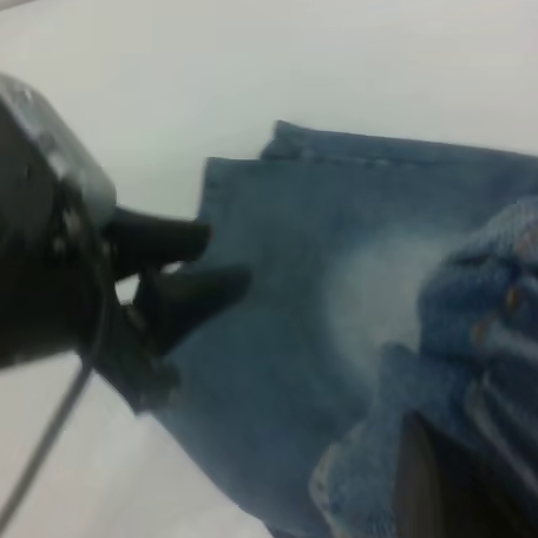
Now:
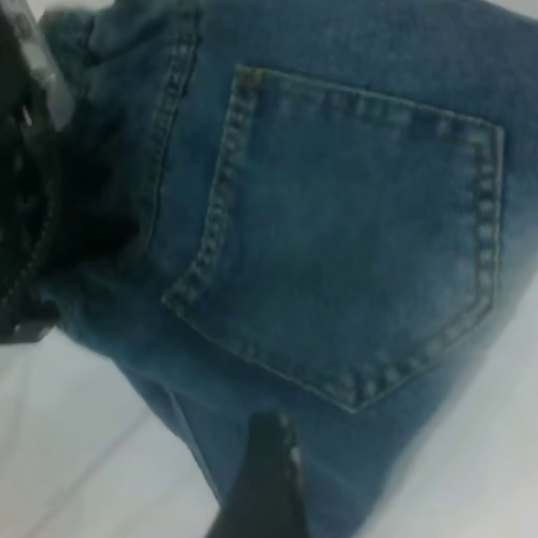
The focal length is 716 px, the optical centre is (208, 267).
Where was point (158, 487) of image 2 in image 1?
out of view
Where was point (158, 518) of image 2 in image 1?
out of view
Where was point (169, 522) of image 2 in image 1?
out of view
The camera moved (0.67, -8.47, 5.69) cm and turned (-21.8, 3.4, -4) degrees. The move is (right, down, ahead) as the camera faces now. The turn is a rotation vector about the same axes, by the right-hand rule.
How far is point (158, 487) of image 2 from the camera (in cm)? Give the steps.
In image 1: out of view, so can't triangulate
Depth ≈ 35.1 cm
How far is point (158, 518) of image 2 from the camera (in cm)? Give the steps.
In image 1: out of view, so can't triangulate
Depth ≈ 35.1 cm
